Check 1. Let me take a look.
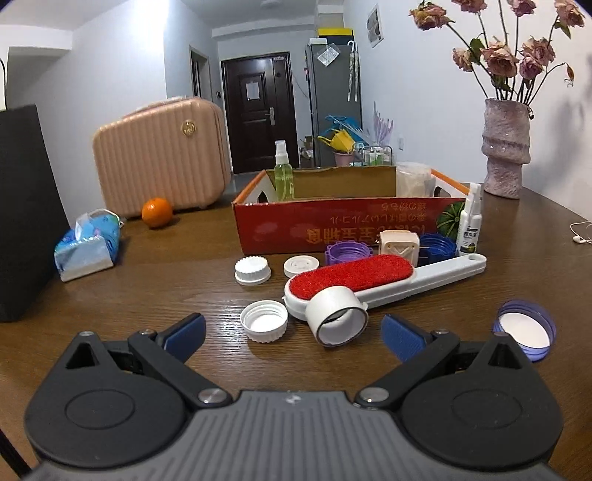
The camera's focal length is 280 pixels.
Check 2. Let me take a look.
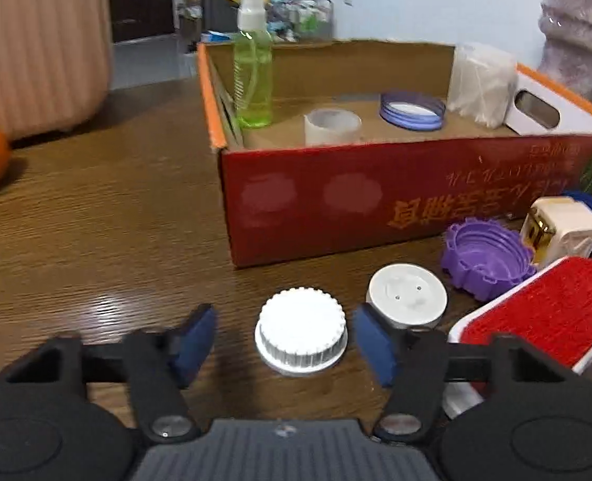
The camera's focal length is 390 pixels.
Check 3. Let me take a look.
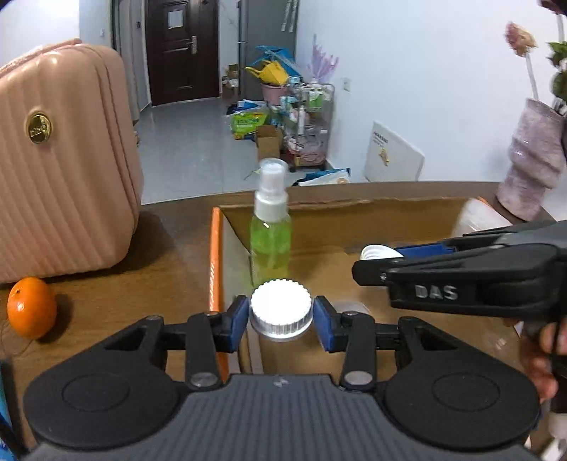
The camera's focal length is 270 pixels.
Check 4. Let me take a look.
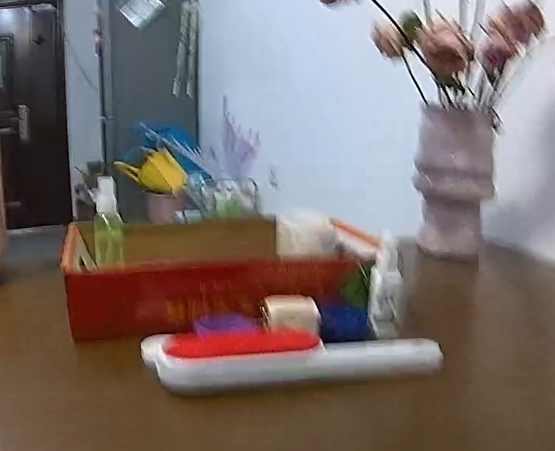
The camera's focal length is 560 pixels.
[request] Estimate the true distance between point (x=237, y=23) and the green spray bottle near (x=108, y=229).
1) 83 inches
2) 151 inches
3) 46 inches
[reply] 1) 83 inches
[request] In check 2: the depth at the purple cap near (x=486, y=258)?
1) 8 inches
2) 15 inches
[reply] 1) 8 inches
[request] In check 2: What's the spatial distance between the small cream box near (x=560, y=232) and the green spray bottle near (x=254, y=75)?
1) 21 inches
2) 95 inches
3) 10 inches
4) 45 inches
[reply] 3) 10 inches
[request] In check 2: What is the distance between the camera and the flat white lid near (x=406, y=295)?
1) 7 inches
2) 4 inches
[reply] 1) 7 inches
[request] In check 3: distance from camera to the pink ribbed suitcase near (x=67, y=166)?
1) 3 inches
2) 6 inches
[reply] 2) 6 inches
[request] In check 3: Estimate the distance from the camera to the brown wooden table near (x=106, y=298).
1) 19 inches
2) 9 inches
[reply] 2) 9 inches
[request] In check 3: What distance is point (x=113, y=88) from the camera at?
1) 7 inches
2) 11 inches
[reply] 1) 7 inches
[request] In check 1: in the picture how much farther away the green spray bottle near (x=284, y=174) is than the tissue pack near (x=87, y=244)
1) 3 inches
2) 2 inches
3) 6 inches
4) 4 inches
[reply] 3) 6 inches
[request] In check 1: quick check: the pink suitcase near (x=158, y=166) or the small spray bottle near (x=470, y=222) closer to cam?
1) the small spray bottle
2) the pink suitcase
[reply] 1) the small spray bottle
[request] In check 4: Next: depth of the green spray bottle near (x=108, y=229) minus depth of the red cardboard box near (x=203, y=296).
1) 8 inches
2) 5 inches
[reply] 2) 5 inches
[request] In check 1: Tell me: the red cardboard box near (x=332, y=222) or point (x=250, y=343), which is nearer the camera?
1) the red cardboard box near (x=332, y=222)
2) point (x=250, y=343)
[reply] 2) point (x=250, y=343)
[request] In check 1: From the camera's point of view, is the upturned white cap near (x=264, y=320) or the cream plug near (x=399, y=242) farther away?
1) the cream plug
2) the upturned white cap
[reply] 1) the cream plug
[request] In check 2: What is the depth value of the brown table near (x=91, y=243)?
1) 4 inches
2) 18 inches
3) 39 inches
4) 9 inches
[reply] 4) 9 inches
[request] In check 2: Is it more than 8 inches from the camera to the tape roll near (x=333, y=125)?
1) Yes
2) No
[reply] 1) Yes
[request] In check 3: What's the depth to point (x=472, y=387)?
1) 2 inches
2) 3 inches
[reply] 1) 2 inches
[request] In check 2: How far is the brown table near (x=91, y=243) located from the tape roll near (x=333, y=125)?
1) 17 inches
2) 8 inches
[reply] 2) 8 inches
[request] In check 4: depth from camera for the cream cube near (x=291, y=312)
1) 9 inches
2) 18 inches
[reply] 2) 18 inches
